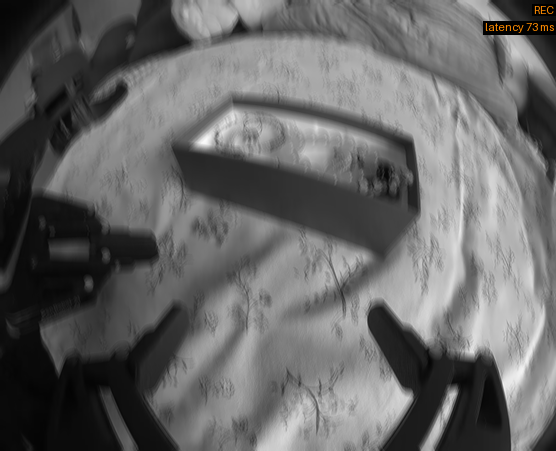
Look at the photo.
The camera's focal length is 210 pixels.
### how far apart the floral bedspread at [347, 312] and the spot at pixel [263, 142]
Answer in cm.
~14.9 cm

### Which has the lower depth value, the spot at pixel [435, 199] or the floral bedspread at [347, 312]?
the floral bedspread at [347, 312]

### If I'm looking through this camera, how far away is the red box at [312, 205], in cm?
~13.8 cm

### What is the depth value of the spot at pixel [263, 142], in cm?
~16.6 cm

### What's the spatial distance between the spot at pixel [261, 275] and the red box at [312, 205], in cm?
~6.0 cm

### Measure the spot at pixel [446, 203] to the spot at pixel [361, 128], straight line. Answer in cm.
~12.1 cm

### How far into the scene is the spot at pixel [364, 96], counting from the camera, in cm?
~24.9 cm

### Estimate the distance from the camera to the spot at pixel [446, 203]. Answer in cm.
~17.3 cm

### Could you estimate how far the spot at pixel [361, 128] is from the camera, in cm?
~15.8 cm

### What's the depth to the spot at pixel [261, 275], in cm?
~14.9 cm

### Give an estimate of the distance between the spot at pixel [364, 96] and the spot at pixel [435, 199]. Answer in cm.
~19.5 cm

